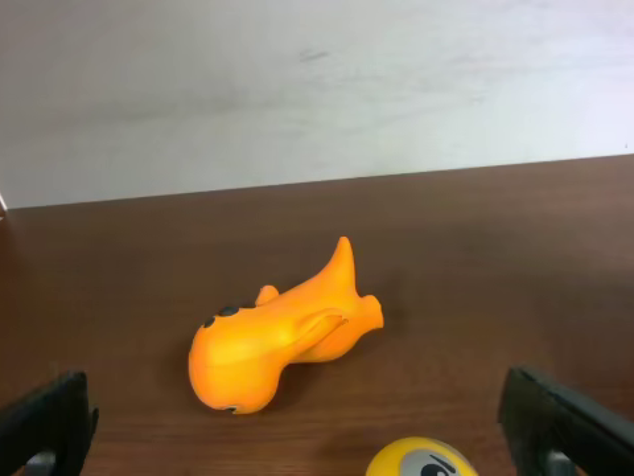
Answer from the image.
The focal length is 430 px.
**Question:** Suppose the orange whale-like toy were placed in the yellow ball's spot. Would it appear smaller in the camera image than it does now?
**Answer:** no

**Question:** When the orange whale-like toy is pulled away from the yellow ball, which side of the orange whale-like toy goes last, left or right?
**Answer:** right

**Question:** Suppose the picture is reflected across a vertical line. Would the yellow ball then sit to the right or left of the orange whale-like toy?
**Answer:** left

